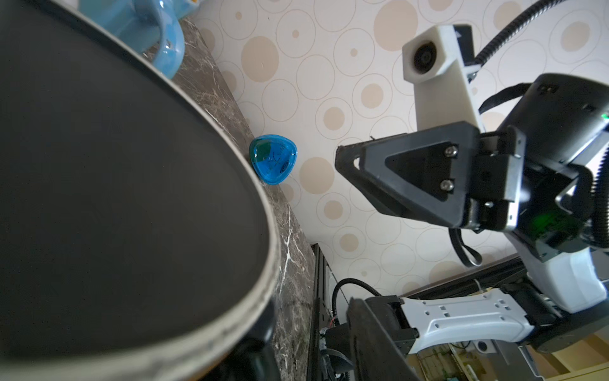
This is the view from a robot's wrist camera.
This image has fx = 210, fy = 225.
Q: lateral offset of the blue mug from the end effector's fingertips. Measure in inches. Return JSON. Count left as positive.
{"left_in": 4.4}

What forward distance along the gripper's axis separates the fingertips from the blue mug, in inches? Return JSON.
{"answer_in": 5.0}

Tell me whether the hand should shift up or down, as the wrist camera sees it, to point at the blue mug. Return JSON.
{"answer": "up"}

